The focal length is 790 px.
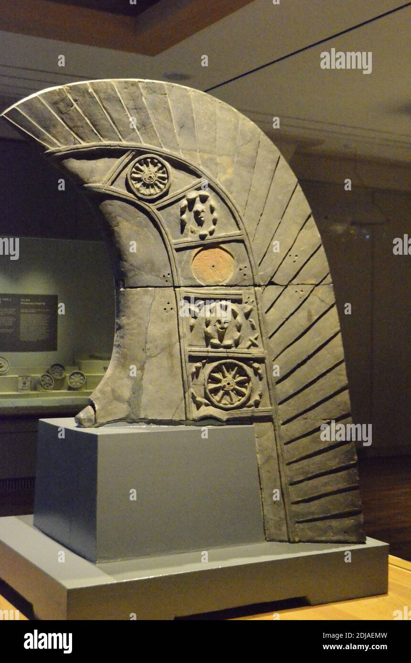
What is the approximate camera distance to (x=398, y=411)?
631cm

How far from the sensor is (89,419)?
2.83 m

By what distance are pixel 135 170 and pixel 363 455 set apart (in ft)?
15.0

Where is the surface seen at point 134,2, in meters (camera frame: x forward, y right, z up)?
(4.18, -0.38, 1.74)

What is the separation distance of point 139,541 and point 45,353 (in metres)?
3.80

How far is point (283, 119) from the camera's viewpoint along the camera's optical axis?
546 cm

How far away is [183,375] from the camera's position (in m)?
2.90

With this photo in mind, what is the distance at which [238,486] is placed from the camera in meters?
2.88

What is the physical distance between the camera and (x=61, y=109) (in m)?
2.83

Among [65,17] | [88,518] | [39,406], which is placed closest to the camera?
[88,518]

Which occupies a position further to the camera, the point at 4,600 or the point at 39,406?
the point at 39,406

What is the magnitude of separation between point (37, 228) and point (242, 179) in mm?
3713

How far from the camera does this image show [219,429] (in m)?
2.89

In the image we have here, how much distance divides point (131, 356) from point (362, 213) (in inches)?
160

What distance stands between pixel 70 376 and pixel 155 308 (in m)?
3.54

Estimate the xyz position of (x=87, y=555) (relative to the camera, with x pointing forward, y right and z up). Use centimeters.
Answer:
(265, -40, -75)

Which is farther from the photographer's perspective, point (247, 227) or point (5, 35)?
point (5, 35)

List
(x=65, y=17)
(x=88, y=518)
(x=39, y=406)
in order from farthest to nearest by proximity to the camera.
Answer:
(x=39, y=406) > (x=65, y=17) > (x=88, y=518)

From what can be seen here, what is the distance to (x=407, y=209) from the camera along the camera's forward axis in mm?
5242

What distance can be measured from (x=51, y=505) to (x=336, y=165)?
13.1 ft

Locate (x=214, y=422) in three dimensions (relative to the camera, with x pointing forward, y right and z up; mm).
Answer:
(2922, 34, -338)

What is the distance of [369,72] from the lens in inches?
176

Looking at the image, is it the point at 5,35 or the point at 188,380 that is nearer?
the point at 188,380
